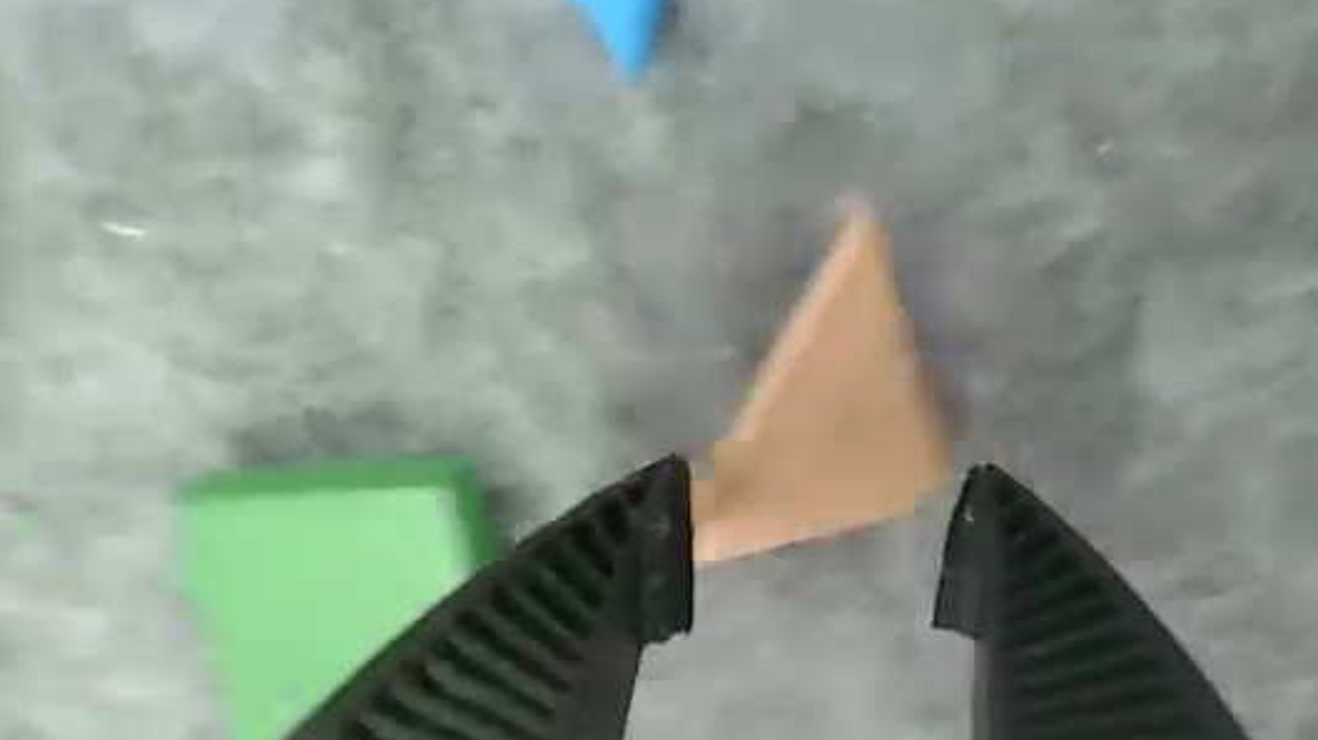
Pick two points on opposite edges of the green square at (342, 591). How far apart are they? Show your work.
Physical size ≈ 3.6 cm
Endpoints: (203, 630), (496, 548)
Size in pixels = √((496 - 203)² + (630 - 548)²) = 304 px
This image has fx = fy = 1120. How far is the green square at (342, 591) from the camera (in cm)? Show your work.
Depth = focal length · physical size / size in pixels = 1120 · 3.6 / 304 = 13.3 cm
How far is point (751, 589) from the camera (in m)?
0.135
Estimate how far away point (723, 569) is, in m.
0.135
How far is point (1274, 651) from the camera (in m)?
0.133
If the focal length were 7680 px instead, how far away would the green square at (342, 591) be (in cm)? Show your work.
Depth = focal length · physical size / size in pixels = 7680 · 3.6 / 304 = 90.9 cm
